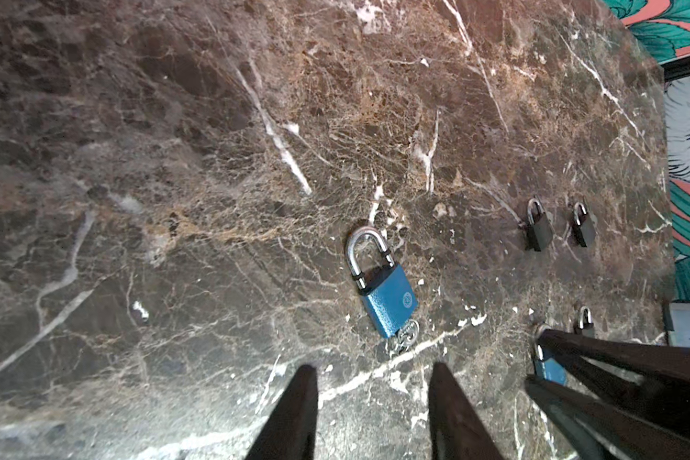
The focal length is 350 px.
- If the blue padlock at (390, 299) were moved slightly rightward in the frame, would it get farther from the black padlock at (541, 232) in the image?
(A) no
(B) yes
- (A)
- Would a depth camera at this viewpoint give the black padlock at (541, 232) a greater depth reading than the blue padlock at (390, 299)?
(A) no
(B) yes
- (B)
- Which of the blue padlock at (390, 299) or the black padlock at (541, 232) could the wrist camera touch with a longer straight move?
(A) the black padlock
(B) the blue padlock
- (A)
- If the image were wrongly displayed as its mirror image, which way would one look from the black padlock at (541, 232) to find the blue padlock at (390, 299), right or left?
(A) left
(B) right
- (B)
